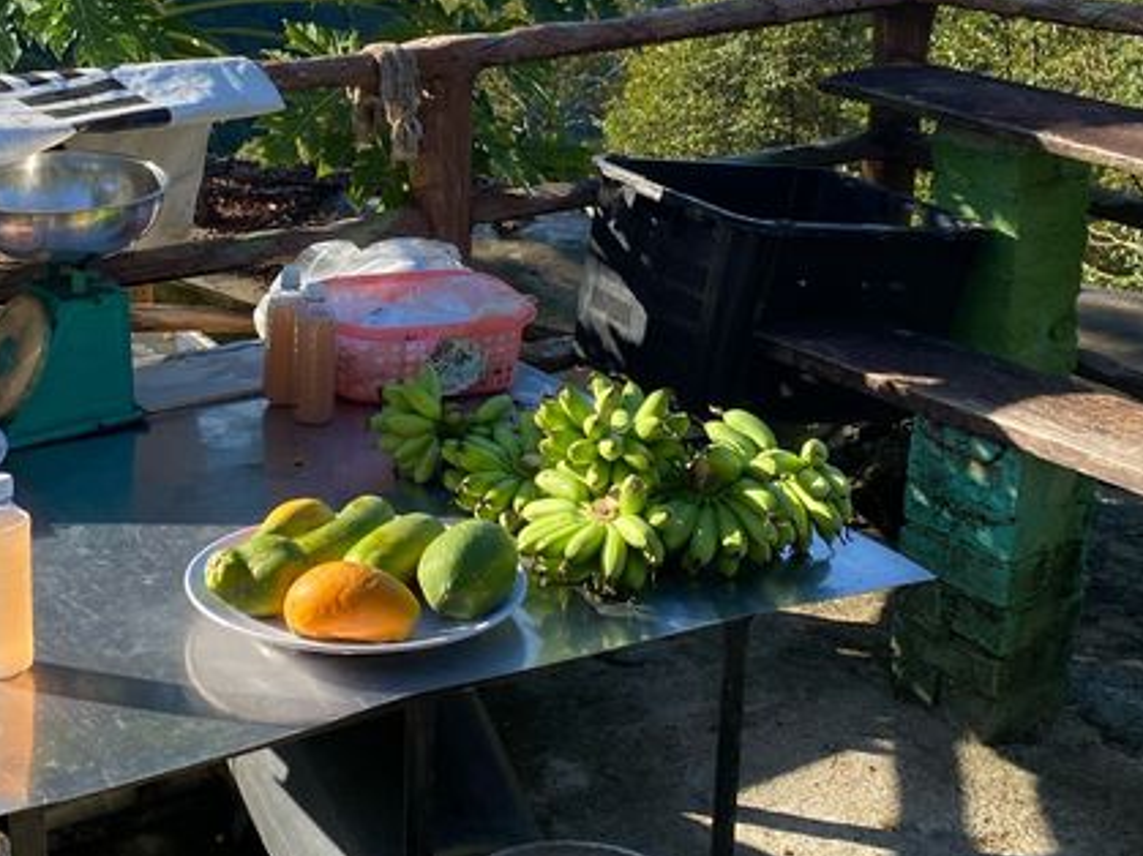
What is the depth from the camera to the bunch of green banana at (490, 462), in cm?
299.6
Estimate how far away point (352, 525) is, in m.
2.672
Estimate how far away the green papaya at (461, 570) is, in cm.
252.3
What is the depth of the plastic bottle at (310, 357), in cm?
341.8
